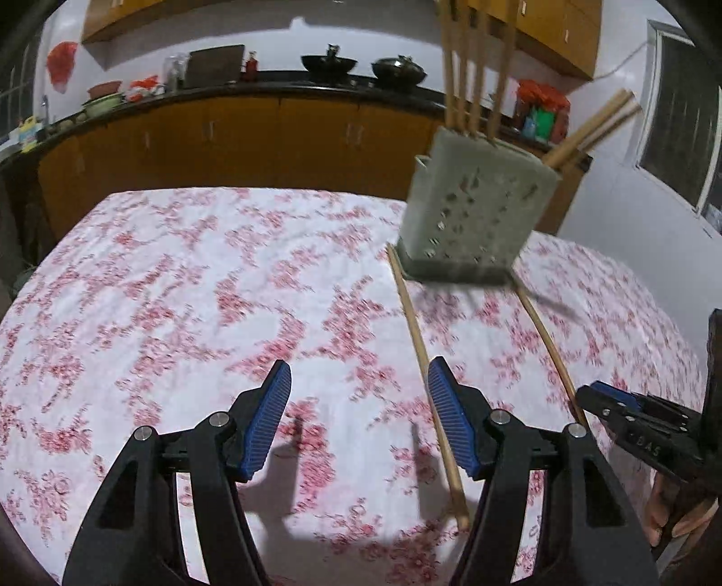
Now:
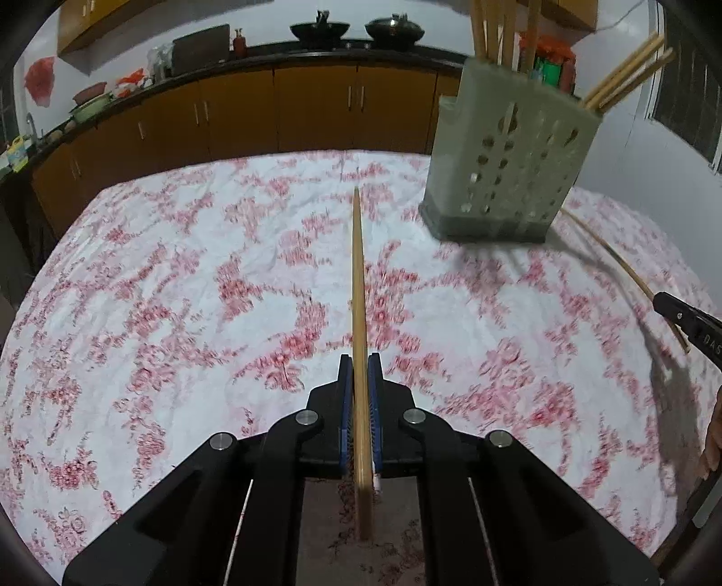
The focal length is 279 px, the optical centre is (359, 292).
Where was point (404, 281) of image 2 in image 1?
[371, 309]
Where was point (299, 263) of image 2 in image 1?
[286, 287]
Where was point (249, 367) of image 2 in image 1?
[238, 364]
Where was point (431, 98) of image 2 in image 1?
[425, 140]
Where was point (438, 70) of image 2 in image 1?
[434, 115]
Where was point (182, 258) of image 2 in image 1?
[186, 271]
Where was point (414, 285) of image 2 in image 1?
[378, 313]
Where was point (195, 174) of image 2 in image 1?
[200, 196]
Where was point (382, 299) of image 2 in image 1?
[350, 322]
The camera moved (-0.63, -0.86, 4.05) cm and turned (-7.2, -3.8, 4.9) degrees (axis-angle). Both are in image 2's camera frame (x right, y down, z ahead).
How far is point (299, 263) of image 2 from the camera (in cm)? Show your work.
Same point in image 1: (286, 287)
Lens distortion: small
Without the rotation = (286, 287) rotated by (7.2, 3.8, -4.9) degrees = (303, 258)
Disparity in y = 258 - 263 = -5 px, too small to triangulate
Depth by eye ≈ 19.3 cm
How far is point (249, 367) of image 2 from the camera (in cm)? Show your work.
Same point in image 1: (238, 364)
Lens distortion: too large to triangulate
Depth by eye ≈ 14.0 cm
